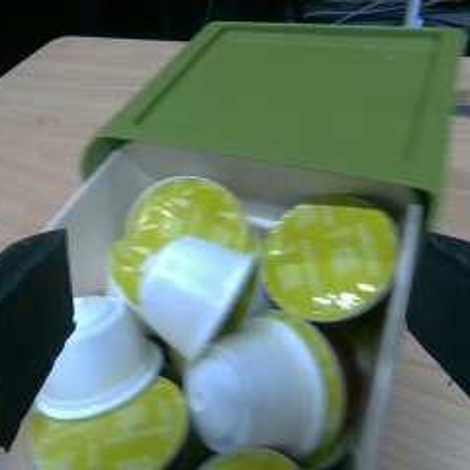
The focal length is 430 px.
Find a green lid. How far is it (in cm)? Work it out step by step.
Position in the image: (318, 96)
Edges: (145, 87), (446, 123)
Apparent size = sqrt((446 - 145)**2 + (123 - 87)**2) = 303 px
Physical size ~ 13.4 cm
Depth = focal length * physical size / apparent size = 430 * 13.4 / 303 = 19.0 cm
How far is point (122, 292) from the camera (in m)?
0.18
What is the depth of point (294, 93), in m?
0.20
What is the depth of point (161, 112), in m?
0.20
